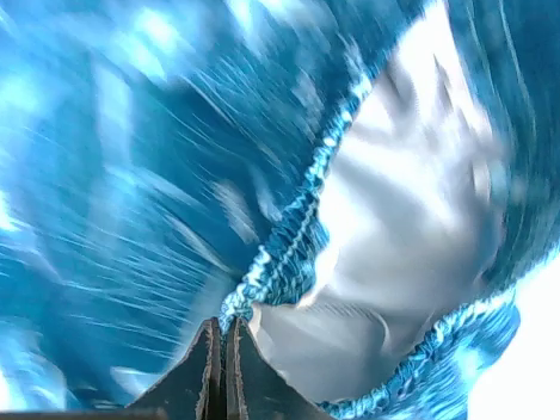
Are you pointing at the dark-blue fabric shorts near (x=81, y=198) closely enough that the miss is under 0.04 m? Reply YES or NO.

NO.

